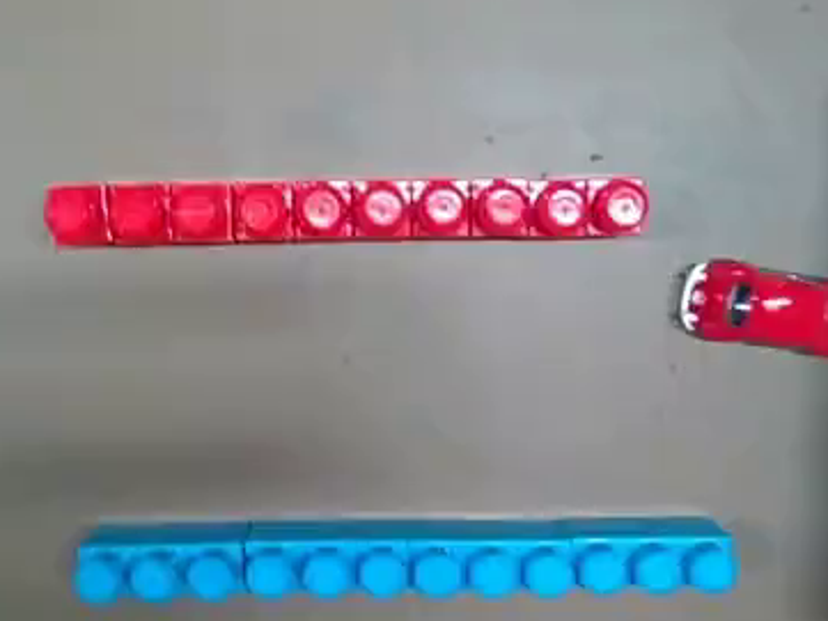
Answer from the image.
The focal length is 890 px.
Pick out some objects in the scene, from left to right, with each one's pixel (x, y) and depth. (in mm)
- red toy block: [74, 216], 450 mm
- red toy block: [136, 214], 452 mm
- red toy block: [198, 211], 452 mm
- red toy block: [262, 214], 454 mm
- blue toy block: [313, 557], 491 mm
- red toy block: [319, 209], 456 mm
- red toy block: [381, 209], 455 mm
- red toy block: [441, 207], 458 mm
- red toy block: [501, 209], 458 mm
- red toy block: [560, 207], 460 mm
- red toy block: [618, 207], 458 mm

